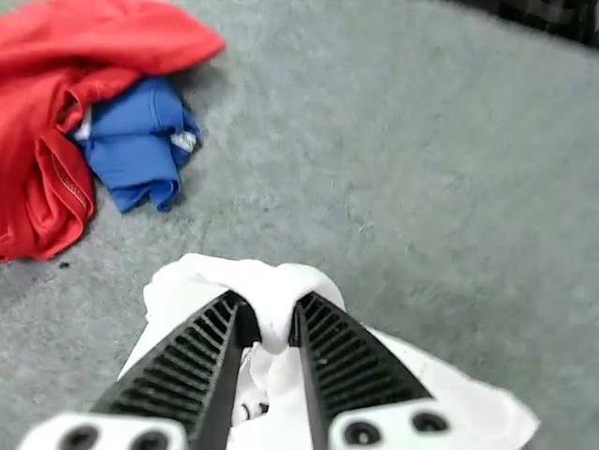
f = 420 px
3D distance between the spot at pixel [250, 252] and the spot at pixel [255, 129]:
106 millimetres
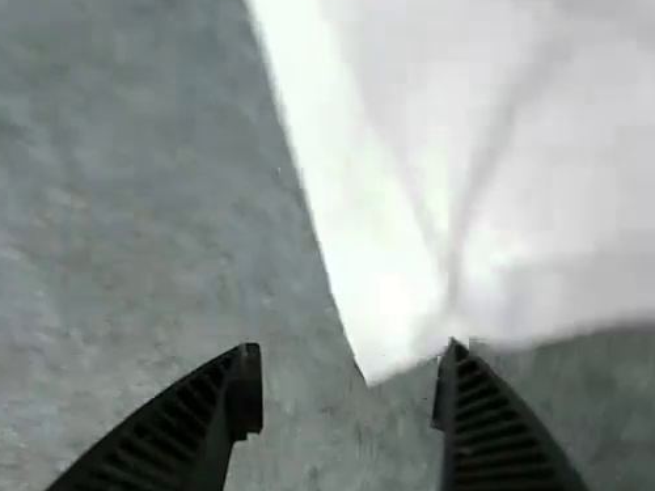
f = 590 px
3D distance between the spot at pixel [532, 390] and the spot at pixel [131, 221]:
144 millimetres
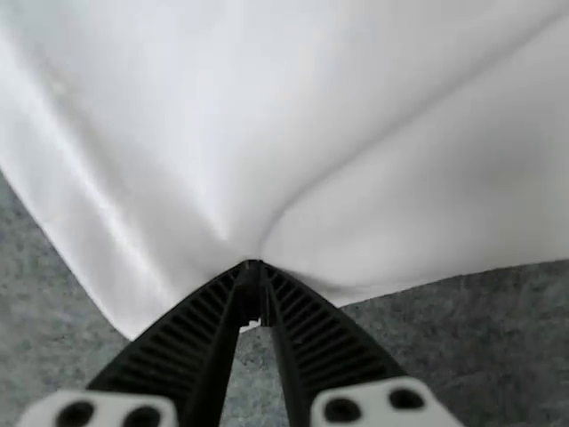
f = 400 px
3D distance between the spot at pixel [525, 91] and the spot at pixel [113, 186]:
119 millimetres
